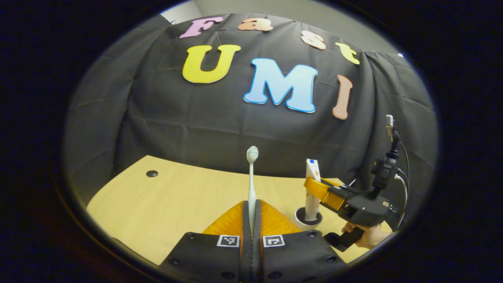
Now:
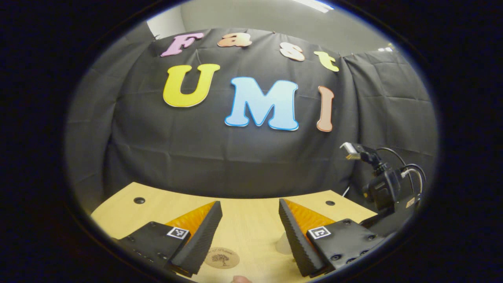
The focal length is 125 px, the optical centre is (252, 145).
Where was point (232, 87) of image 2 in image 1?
[252, 67]
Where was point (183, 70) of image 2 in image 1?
[203, 49]
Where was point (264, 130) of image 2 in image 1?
[281, 109]
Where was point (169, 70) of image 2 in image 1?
[188, 49]
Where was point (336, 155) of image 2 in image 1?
[348, 144]
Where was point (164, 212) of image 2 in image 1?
[177, 184]
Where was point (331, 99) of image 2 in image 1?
[349, 88]
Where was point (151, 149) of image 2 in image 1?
[168, 122]
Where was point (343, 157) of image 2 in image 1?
[354, 147]
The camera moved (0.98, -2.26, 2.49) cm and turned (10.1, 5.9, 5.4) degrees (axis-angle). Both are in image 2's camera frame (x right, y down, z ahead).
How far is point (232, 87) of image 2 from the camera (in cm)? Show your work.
Same point in image 1: (252, 67)
Lens distortion: too large to triangulate
Depth by eye ~ 68.0 cm
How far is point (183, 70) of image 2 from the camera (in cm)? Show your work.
Same point in image 1: (203, 49)
Lens distortion: too large to triangulate
Depth by eye ~ 61.1 cm
